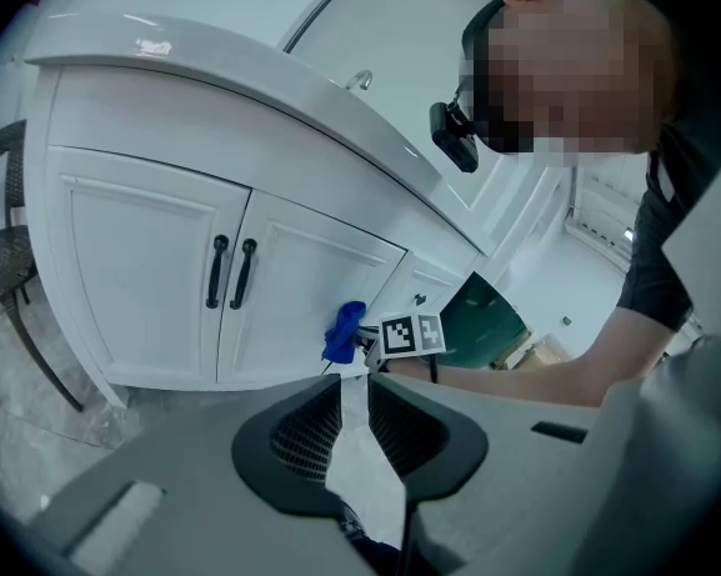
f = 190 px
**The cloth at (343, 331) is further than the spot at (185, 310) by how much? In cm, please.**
13.1 cm.

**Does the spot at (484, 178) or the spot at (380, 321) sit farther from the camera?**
The spot at (484, 178).

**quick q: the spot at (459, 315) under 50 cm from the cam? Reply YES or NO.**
NO.

